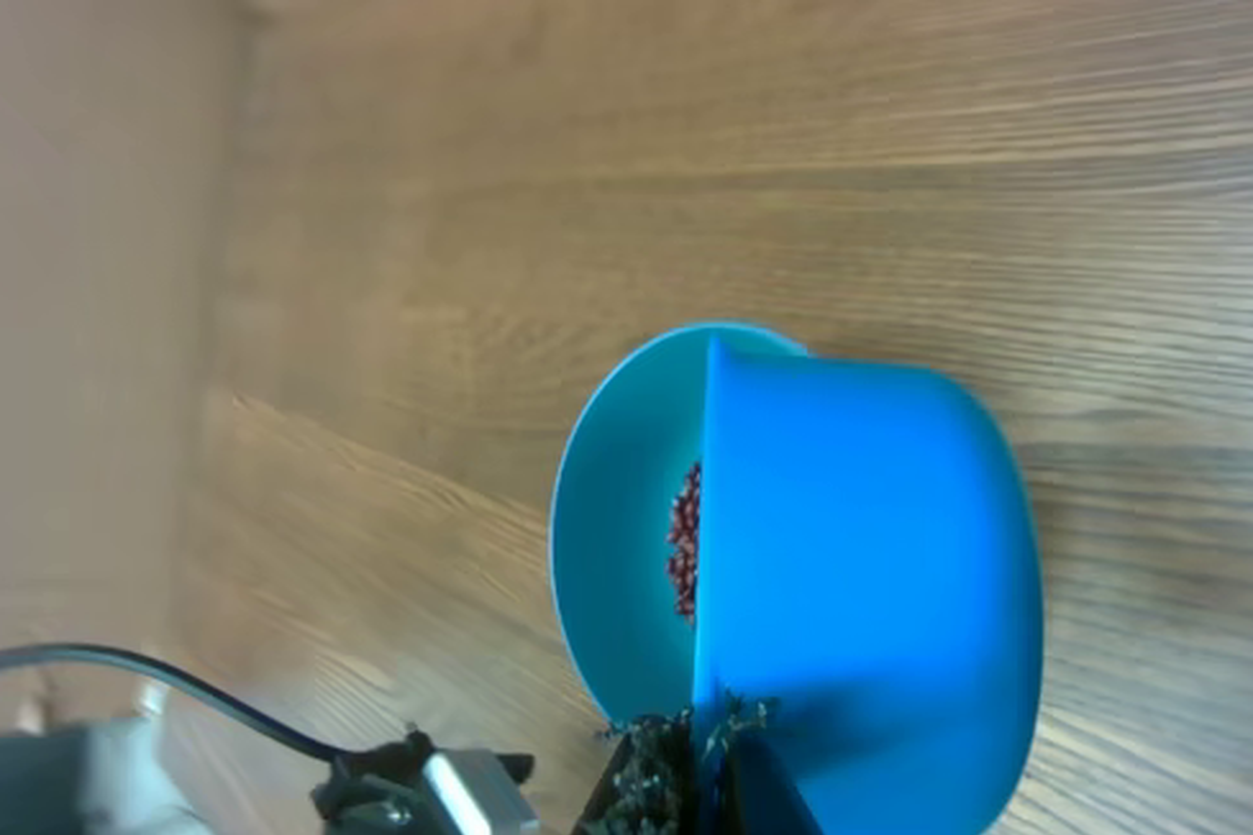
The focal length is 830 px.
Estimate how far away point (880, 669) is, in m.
0.10
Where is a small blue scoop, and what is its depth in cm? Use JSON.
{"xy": [869, 590], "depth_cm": 10.3}
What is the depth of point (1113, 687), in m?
0.31
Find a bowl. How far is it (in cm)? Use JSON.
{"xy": [631, 457], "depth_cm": 37.3}
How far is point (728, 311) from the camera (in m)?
0.44
